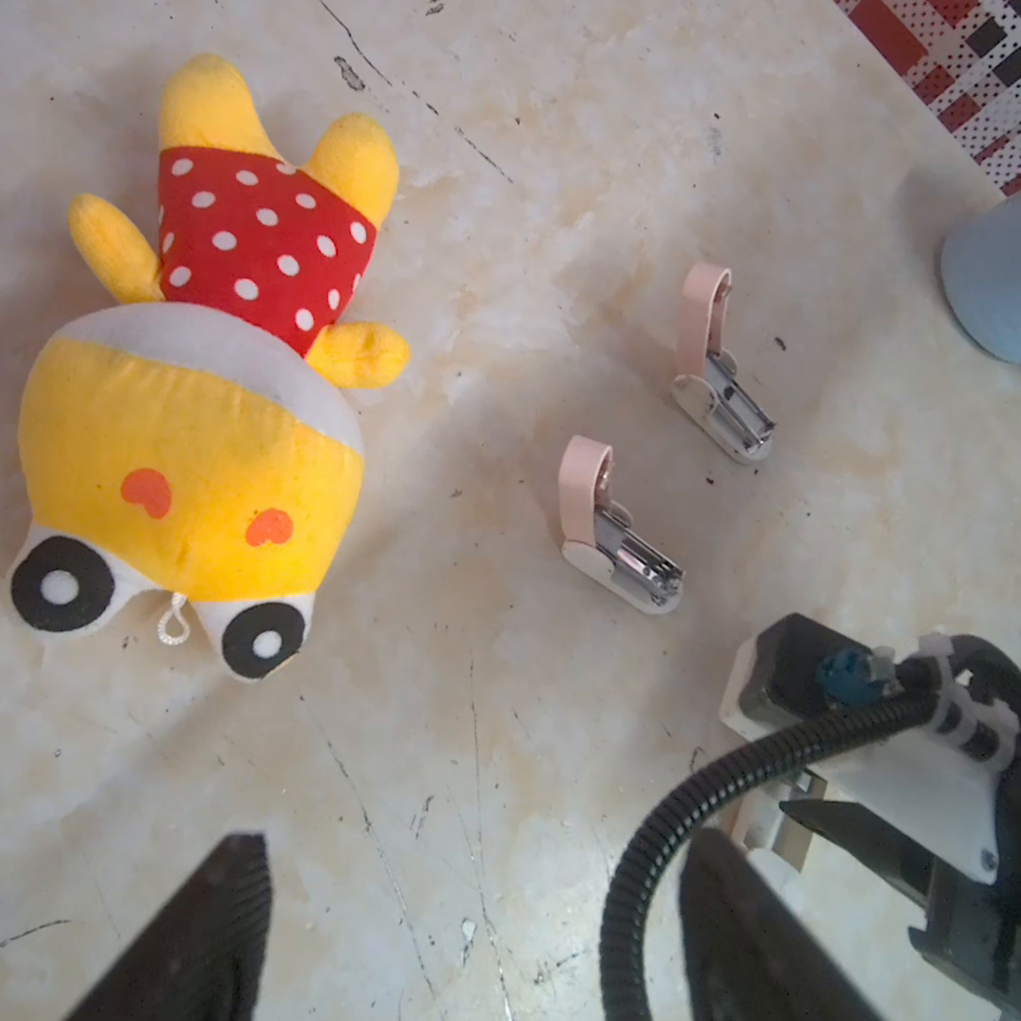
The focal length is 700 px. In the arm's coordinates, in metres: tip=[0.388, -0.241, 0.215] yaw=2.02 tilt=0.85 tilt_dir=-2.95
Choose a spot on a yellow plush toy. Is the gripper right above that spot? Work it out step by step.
Yellow plush toy: pixel (206, 402)
Spot straight below the gripper: (321, 794)
Error right in the image: about -0.051 m
Error up in the image: about 0.115 m
Image right, in the arm's axes = (cos(yaw), sin(yaw)) = (cos(2.02), sin(2.02)) = (-0.434, 0.901)
Image up, in the arm's axes = (-sin(yaw), cos(yaw)) = (-0.901, -0.434)
Move = error right * image right + error up * image up = -0.051 * (-0.434, 0.901) + 0.115 * (-0.901, -0.434) = (-0.081, -0.096) m
New position = tip + move = (0.388, -0.241) + (-0.081, -0.096) = (0.307, -0.337) m
Distance to move = sqrt((-0.081)^2 + (-0.096)^2) = 0.126 m
Lined up (within 0.02 m)? 0.126 >= 0.02, so no
